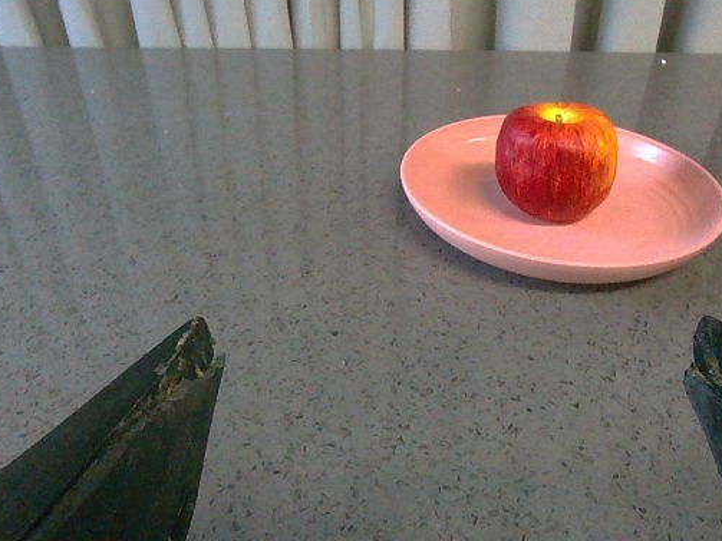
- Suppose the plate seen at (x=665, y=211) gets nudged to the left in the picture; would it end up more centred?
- Yes.
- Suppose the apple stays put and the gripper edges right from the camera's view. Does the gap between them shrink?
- Yes.
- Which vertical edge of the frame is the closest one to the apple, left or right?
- Right.
